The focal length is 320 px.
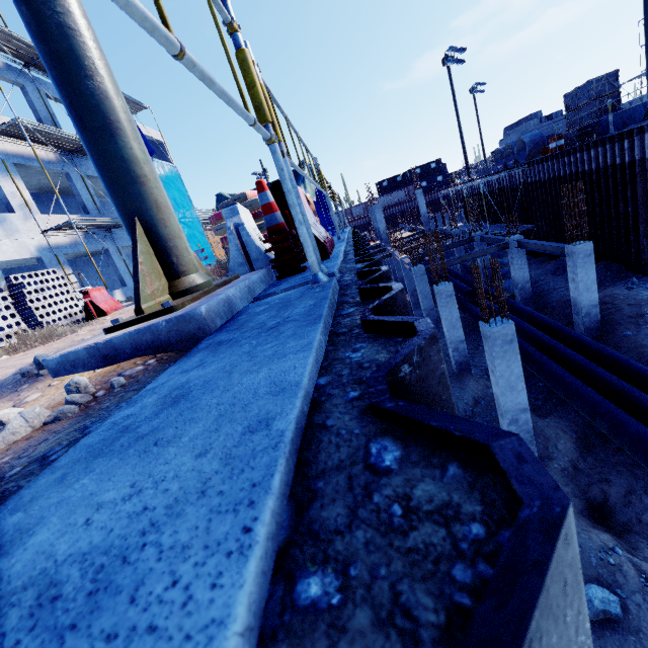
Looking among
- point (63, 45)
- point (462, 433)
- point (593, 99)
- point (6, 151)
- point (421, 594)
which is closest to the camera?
point (421, 594)

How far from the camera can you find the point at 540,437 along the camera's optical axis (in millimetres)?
9883

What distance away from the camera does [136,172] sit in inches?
80.2

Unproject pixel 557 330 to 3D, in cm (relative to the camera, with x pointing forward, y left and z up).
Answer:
(1234, -889, -25)

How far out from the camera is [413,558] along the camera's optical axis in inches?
13.1

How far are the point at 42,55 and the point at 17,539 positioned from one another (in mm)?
2571

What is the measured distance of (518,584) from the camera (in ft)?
0.84

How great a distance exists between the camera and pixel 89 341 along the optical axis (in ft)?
6.02

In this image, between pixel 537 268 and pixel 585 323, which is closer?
pixel 585 323

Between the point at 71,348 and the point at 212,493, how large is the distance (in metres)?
1.83

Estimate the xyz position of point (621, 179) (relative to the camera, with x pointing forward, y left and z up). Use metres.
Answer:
(14.45, -13.26, 6.44)

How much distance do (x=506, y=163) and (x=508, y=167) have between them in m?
0.91

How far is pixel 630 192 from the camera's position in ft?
46.5

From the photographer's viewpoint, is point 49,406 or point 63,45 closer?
point 49,406

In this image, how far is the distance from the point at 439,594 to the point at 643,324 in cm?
1637

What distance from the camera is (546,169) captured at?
19.4 metres

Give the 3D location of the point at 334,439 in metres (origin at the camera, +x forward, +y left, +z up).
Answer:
(0.55, -0.02, -0.20)

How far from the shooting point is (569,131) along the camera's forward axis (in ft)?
55.9

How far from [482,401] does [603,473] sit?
3870 mm

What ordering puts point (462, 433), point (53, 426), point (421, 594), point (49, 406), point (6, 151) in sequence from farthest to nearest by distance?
point (6, 151) → point (49, 406) → point (53, 426) → point (462, 433) → point (421, 594)

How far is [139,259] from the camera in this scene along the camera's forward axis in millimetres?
1980

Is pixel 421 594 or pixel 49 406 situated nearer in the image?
pixel 421 594

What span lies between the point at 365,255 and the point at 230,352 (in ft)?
5.67
